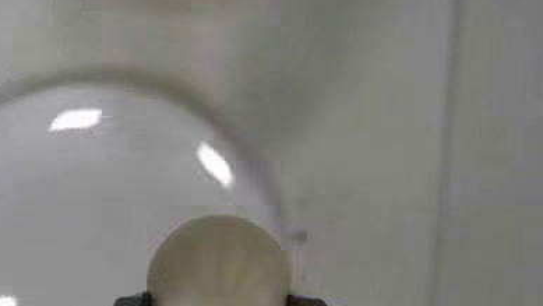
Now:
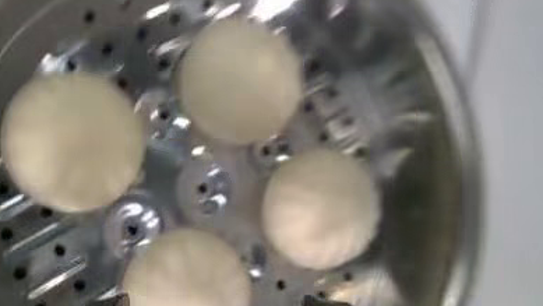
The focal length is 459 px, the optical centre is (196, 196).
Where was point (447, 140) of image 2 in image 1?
out of view
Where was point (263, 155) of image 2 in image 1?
out of view
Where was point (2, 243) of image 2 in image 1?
out of view
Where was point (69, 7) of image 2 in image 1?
out of view
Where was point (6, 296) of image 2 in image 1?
out of view
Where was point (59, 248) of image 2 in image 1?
out of view
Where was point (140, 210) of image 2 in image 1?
out of view
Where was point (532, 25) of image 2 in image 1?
out of view
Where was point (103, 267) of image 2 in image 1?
out of view
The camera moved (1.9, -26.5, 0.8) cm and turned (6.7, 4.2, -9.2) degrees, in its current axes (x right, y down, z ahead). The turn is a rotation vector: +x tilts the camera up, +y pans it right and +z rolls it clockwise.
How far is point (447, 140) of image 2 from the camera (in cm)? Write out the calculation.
In image 1: out of view, so can't triangulate
Depth ≈ 25.9 cm
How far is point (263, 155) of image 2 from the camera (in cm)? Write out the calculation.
In image 1: out of view, so can't triangulate
Depth ≈ 29.7 cm
